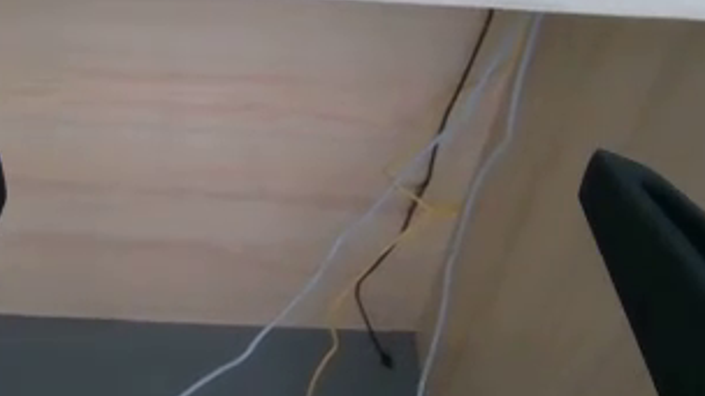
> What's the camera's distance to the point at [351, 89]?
991 millimetres.
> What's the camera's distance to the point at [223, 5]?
891 millimetres.
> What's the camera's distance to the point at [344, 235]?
1188 millimetres.
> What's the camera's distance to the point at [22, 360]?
1231 millimetres.
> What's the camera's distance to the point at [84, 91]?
956 millimetres.
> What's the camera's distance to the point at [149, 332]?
1297 millimetres.
